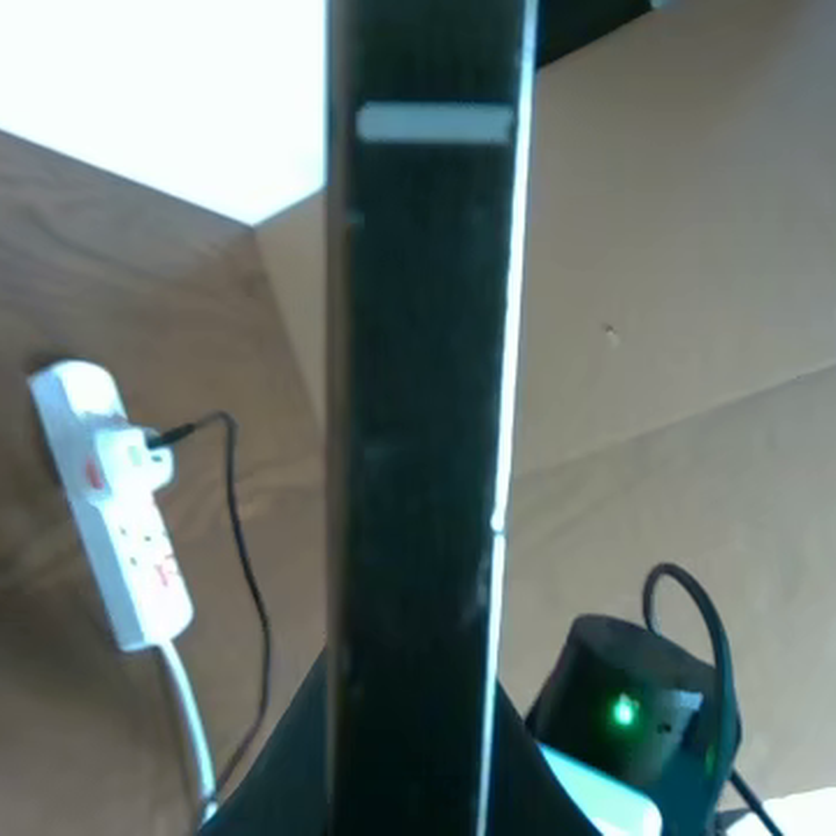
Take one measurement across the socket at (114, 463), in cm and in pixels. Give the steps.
Physical size ~ 20.3 cm
Opposite edges: (79, 360), (173, 635)
Size in the image = sqrt((173 - 79)**2 + (635 - 360)**2) = 291 px
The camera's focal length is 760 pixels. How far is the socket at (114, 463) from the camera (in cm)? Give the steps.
Depth = focal length * physical size / size in the image = 760 * 20.3 / 291 = 53.0 cm
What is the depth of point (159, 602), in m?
0.522
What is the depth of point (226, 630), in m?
0.619
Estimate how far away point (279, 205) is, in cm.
90.9
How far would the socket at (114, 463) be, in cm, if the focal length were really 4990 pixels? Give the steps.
Depth = focal length * physical size / size in the image = 4990 * 20.3 / 291 = 348.1 cm
